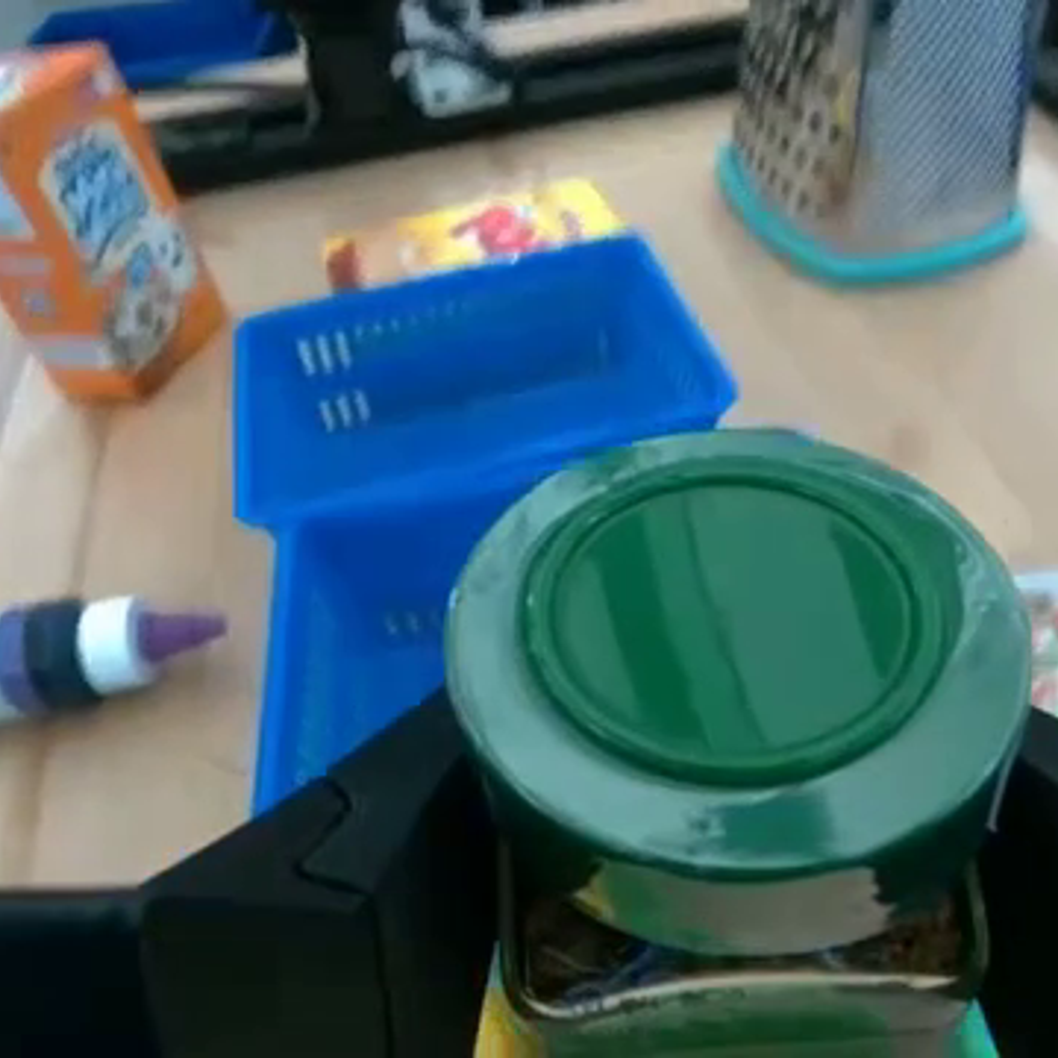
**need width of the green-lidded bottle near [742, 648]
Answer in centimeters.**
4.0 centimetres

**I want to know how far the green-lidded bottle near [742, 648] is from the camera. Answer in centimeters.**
6.7 centimetres

